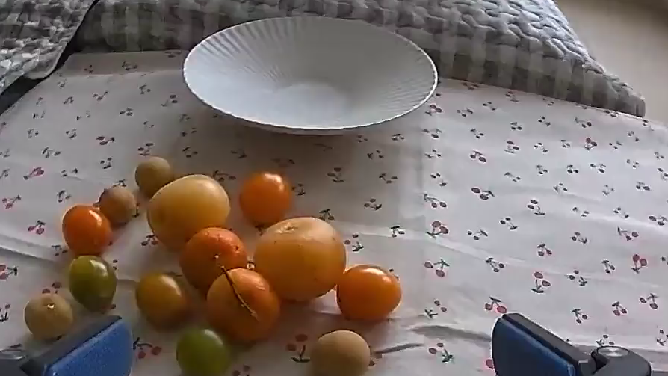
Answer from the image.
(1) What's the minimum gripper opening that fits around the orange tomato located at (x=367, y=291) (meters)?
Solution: 0.035 m
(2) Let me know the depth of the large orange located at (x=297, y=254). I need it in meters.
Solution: 0.294 m
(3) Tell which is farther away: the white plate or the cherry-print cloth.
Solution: the white plate
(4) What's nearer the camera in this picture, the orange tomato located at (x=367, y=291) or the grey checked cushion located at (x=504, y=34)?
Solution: the orange tomato
